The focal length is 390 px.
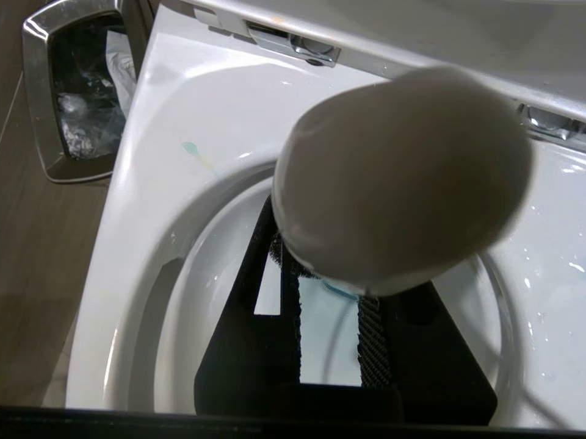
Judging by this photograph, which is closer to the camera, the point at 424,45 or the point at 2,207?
the point at 424,45

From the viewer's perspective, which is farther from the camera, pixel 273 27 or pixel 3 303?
pixel 3 303

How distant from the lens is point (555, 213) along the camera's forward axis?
8.99 inches

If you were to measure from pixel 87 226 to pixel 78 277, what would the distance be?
0.114 metres

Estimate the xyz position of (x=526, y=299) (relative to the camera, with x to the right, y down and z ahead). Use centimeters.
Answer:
(14.1, 4.8, 23.6)

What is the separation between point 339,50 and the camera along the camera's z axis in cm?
24.0

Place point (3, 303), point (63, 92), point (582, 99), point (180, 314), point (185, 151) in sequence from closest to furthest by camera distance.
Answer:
point (582, 99) → point (185, 151) → point (180, 314) → point (63, 92) → point (3, 303)

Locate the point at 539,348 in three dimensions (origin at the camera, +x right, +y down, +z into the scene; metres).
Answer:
(0.148, 0.078, 0.235)

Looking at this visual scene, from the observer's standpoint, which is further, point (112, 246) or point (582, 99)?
point (112, 246)

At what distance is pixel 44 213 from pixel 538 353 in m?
0.691

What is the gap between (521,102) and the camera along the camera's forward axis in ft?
0.653

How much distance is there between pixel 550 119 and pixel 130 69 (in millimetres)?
507

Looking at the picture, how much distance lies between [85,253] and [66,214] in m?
0.113

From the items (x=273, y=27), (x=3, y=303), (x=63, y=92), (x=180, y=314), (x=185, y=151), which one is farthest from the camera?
(x=3, y=303)

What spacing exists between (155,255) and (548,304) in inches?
10.61

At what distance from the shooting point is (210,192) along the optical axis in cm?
29.7

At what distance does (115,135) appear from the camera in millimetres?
497

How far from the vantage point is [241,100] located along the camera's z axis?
0.898 feet

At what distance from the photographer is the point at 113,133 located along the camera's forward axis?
1.634 feet

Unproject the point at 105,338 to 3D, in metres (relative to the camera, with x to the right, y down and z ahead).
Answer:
(-0.149, 0.095, 0.309)

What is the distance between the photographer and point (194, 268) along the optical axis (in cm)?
36.9

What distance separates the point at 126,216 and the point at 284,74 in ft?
0.523

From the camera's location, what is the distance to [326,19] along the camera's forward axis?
20.5 centimetres
